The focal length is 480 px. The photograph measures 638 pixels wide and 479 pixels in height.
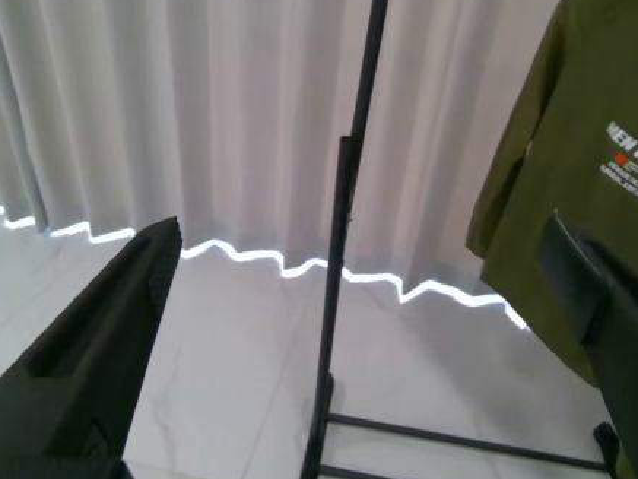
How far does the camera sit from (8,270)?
1.546 metres

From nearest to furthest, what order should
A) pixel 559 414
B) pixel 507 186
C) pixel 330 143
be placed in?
pixel 507 186 < pixel 559 414 < pixel 330 143

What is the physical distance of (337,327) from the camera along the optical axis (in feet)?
4.779

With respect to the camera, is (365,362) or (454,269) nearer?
(365,362)

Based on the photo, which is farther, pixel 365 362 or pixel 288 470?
pixel 365 362

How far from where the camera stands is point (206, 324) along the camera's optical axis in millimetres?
1420

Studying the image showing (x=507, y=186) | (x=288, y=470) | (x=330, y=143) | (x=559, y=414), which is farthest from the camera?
(x=330, y=143)

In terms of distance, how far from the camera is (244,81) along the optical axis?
1406 millimetres

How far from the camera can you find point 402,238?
1.611 metres

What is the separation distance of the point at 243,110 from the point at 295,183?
278 mm

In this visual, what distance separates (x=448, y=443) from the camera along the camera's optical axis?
1149 mm

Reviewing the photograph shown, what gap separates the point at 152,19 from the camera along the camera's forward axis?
4.397 feet

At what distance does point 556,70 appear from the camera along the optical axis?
749 mm

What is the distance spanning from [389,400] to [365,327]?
27.4cm

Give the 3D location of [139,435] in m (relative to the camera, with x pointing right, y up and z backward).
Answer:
(-0.418, -0.457, -1.092)

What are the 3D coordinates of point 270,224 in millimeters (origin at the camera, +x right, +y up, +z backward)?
(-170, 54, -1677)

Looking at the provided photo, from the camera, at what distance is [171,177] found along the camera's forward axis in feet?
5.307

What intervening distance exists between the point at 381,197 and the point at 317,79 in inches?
16.65

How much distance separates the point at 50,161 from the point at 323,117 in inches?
37.61

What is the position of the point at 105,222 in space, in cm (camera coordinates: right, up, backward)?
(-78.0, 6.1, -173.0)

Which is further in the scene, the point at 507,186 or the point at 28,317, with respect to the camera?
the point at 28,317

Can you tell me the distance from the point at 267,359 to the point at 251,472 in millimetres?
334

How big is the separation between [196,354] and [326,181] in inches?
26.30
